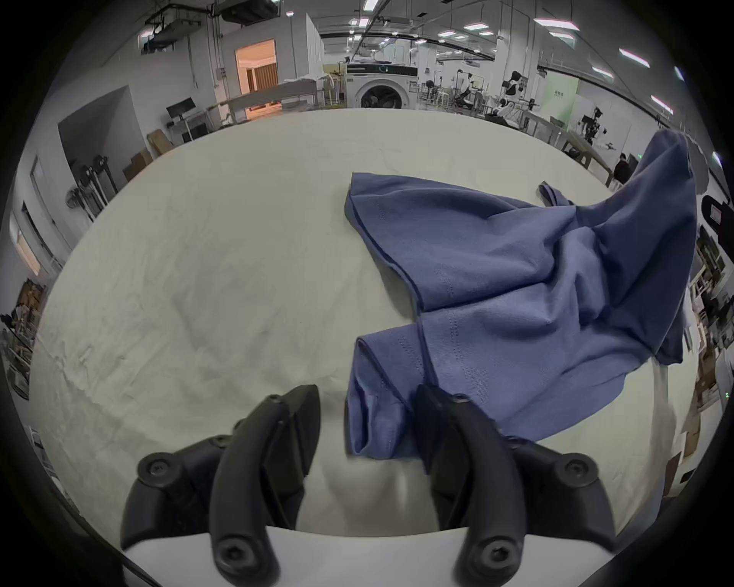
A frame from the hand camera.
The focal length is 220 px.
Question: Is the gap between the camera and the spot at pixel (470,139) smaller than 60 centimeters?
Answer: yep

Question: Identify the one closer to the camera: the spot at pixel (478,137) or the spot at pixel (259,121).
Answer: the spot at pixel (478,137)

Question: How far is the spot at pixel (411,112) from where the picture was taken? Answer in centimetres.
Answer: 54.1 centimeters

